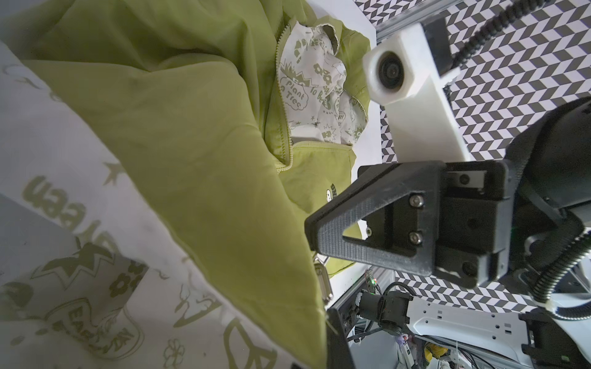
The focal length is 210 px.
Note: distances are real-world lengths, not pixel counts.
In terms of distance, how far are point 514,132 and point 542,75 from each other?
137mm

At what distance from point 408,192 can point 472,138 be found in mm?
717

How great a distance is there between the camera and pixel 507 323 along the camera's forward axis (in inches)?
13.02

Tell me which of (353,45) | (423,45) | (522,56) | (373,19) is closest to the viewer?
(423,45)

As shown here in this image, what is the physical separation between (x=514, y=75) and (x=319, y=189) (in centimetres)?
65.0

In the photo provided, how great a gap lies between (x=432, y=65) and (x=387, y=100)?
0.03 metres

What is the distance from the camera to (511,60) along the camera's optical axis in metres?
0.56

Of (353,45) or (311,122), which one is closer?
(311,122)

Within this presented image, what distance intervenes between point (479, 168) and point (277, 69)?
0.26 meters

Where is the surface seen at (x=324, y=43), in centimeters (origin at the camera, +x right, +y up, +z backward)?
(2.0, 24.4, -34.7)

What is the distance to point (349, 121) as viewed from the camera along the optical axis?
1.449ft

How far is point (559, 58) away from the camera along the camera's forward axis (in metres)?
0.51

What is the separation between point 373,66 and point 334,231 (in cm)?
9.4

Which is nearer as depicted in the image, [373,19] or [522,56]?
[522,56]

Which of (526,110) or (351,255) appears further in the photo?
(526,110)

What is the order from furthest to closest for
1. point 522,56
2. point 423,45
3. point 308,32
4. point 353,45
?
point 522,56 → point 353,45 → point 308,32 → point 423,45

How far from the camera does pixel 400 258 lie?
0.13 metres

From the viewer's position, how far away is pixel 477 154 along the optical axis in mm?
655

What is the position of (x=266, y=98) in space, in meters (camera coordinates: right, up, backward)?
(-0.065, 0.130, -0.288)

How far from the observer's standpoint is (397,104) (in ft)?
0.42

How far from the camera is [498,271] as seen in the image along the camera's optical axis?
4.82 inches

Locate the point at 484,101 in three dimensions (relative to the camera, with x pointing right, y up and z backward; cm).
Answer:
(50.7, 27.0, -61.4)

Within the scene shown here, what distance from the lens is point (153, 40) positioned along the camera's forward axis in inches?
6.40
